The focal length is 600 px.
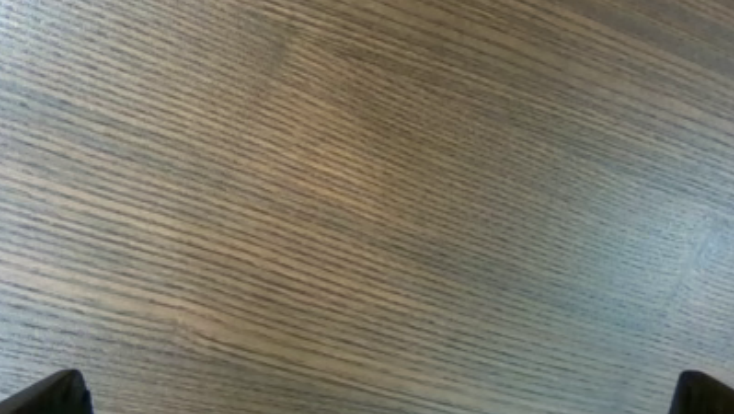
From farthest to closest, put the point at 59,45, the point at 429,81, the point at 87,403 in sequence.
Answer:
the point at 429,81, the point at 59,45, the point at 87,403

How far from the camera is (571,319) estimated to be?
0.694ft

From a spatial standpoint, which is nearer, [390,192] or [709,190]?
[390,192]

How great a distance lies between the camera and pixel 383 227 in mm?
188

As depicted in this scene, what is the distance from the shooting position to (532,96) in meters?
0.187

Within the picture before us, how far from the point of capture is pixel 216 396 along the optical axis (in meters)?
0.192

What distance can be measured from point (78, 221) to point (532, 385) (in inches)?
6.30

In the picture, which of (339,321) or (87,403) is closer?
(87,403)

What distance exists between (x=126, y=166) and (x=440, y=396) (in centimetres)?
12.7

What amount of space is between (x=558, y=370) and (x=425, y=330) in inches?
2.17

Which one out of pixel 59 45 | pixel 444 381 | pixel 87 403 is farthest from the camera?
pixel 444 381

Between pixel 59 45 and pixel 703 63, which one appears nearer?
pixel 59 45

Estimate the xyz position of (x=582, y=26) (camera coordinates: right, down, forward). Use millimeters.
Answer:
(68, -57, 184)

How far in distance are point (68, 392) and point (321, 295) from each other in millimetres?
104

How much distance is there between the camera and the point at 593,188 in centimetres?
20.0

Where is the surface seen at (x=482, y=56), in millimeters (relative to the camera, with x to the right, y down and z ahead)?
(36, -46, 180)

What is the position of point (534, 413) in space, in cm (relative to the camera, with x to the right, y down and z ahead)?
(6.2, 7.5, 21.9)

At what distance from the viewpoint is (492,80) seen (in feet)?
0.600

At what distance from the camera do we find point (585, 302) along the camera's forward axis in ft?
0.692

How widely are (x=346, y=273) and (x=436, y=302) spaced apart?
0.107 feet

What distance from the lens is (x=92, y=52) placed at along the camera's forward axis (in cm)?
15.9

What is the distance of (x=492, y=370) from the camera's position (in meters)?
0.210

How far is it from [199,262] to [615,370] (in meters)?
0.155
